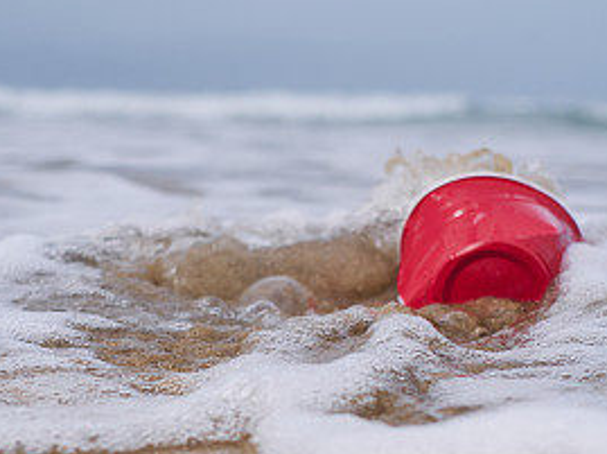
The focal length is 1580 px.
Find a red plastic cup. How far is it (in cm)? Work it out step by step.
Position in the image: (481, 242)
Opposite edges: (398, 260), (574, 222)
Apparent size = √((574 − 398)² + (260 − 222)²) = 180 px
Real size ≈ 9.2 cm
Depth = focal length × real size / apparent size = 1580 × 9.2 / 180 = 80.8 cm
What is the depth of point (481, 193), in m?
0.82
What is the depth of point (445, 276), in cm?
79.3
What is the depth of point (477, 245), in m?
0.79
